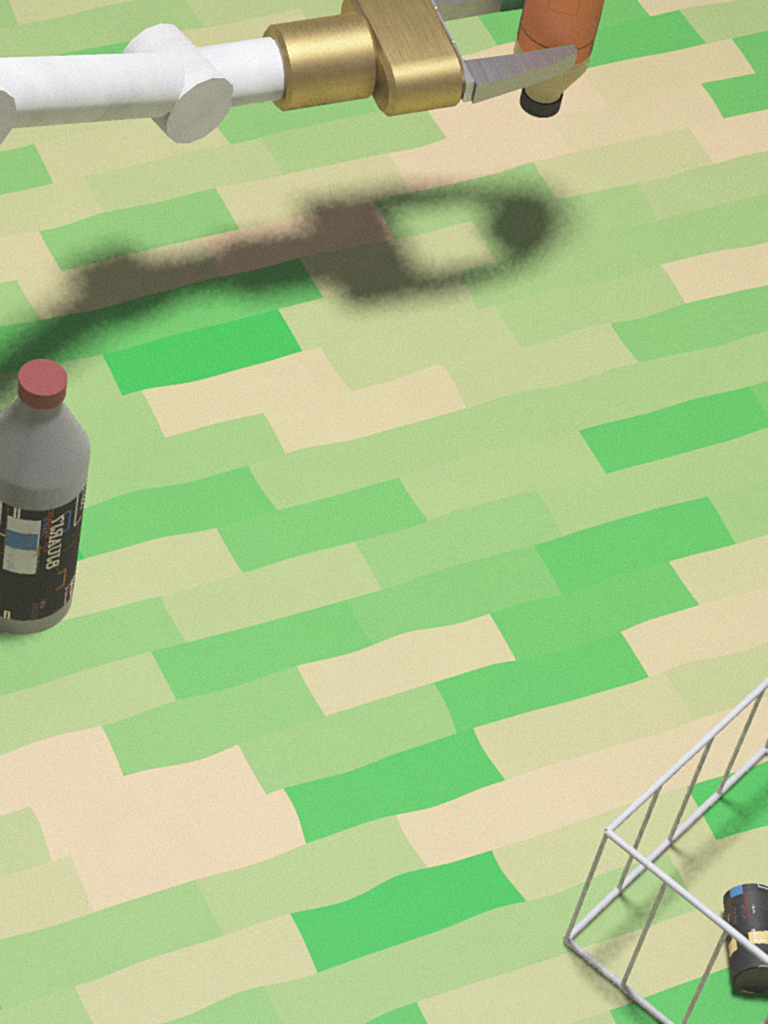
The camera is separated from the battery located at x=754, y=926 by 6.1 ft.
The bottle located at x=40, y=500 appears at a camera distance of 6.1 ft.
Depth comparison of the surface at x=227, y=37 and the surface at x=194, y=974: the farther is the surface at x=227, y=37.
